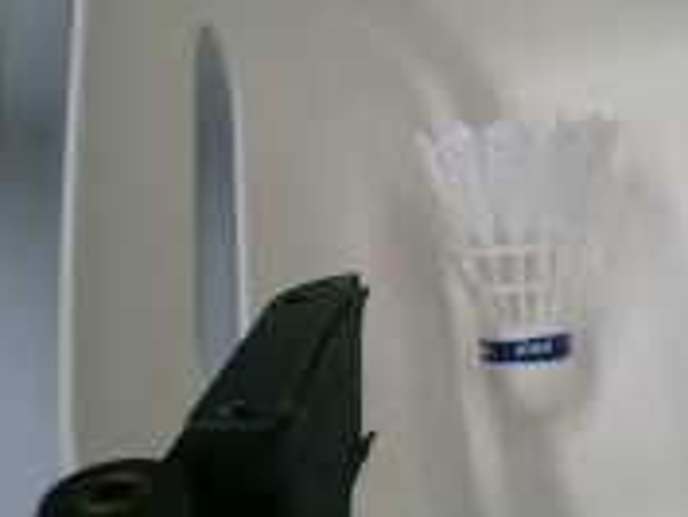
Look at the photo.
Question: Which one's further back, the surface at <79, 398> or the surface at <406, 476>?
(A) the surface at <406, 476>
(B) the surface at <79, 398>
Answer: A

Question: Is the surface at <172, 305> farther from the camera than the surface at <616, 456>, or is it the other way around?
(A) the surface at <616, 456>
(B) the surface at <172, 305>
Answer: A

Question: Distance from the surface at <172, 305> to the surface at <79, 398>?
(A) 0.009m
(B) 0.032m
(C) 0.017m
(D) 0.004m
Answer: B

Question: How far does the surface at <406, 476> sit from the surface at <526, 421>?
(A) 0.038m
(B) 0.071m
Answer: A

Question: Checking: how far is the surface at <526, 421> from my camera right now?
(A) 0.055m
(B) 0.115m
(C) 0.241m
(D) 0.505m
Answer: C

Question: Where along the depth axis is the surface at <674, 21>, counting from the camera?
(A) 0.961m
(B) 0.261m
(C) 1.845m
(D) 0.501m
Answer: B

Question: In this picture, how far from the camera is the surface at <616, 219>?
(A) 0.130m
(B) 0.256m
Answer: B

